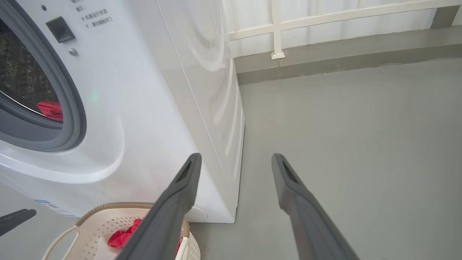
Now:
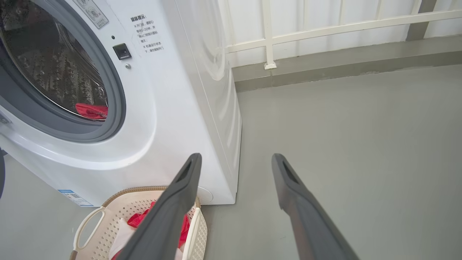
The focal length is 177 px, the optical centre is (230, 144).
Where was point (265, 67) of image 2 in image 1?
[272, 57]
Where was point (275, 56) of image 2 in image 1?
[283, 44]
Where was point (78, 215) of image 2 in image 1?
[61, 225]
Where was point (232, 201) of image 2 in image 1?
[231, 220]
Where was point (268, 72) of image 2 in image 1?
[276, 62]
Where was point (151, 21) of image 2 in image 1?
out of view
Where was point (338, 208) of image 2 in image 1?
[361, 232]
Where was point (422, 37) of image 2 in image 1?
[450, 24]
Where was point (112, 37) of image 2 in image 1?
[43, 7]
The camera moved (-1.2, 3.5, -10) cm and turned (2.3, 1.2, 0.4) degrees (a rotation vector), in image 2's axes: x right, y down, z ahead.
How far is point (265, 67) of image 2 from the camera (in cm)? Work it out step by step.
In image 1: (272, 57)
Lens distortion: small
Without the rotation = (272, 57) rotated by (-2.3, -1.2, -0.4) degrees = (267, 66)
Shift in x = 267 - 265 = 2 px, too small to triangulate
Estimated depth ~ 118.4 cm
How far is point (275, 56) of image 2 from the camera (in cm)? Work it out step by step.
In image 1: (283, 44)
Lens distortion: small
Without the rotation = (283, 44) rotated by (-2.3, -1.2, -0.4) degrees = (277, 53)
Shift in y = 53 - 56 = -3 px, too small to triangulate
Estimated depth ~ 124.9 cm
